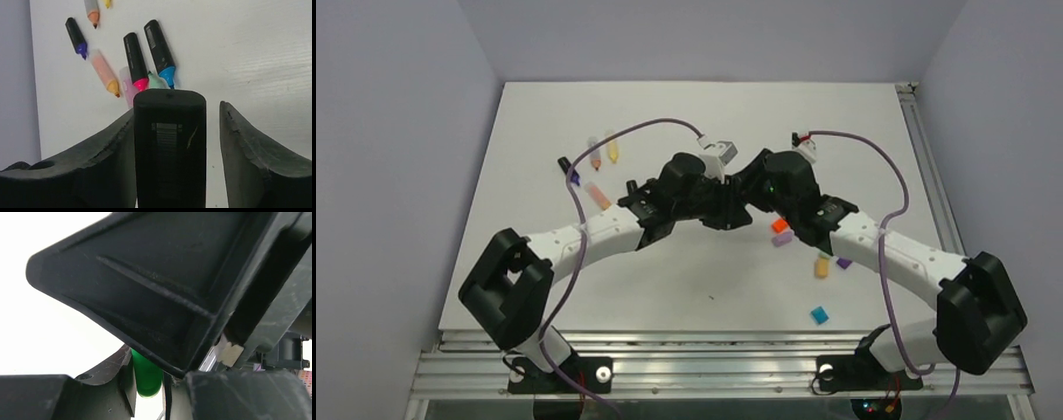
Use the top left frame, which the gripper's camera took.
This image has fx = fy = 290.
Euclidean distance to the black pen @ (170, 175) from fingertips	3.6 cm
